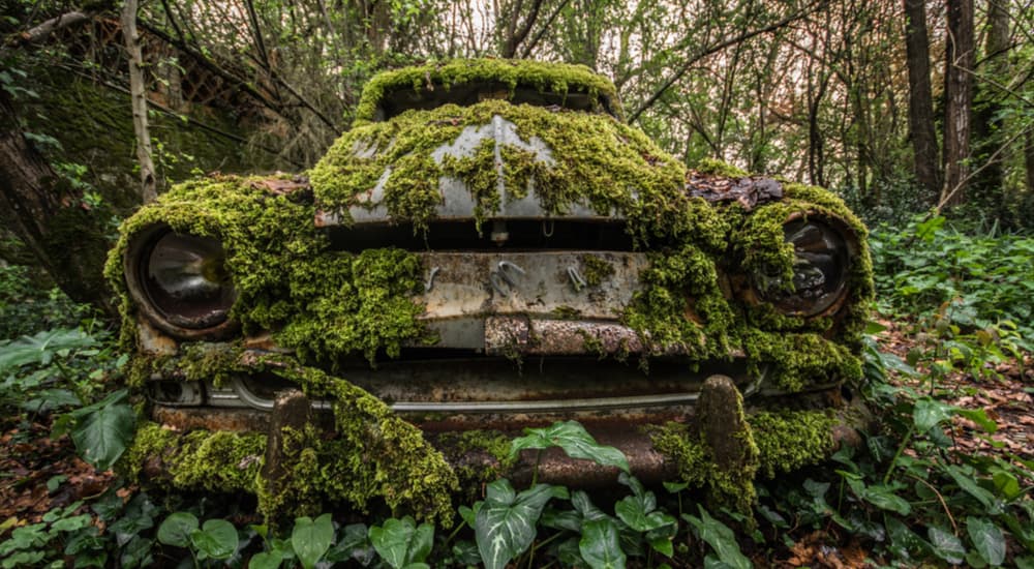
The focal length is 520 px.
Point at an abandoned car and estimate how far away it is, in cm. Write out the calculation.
Position in the image: (485, 303)
Edges: (128, 319), (868, 288)
Apparent size = sqrt((868 - 128)**2 + (319 - 288)**2) = 741 px
Physical size ~ 144.3 cm
Distance from the camera = focal length * physical size / apparent size = 520 * 144.3 / 741 = 101.3 cm
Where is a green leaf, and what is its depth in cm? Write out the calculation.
Position in the image: (570, 444)
Edges: (514, 439), (627, 458)
Apparent size = sqrt((627 - 514)**2 + (458 - 439)**2) = 115 px
Physical size ~ 18.1 cm
Distance from the camera = focal length * physical size / apparent size = 520 * 18.1 / 115 = 81.8 cm
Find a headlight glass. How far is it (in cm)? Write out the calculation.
Position in the image: (187, 280)
Edges: (156, 239), (220, 323)
Apparent size = sqrt((220 - 156)**2 + (323 - 239)**2) = 106 px
Physical size ~ 20.6 cm
Distance from the camera = focal length * physical size / apparent size = 520 * 20.6 / 106 = 101.1 cm
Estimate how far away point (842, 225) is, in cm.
105.7
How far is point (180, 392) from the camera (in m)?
1.025
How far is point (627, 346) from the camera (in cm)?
94.8
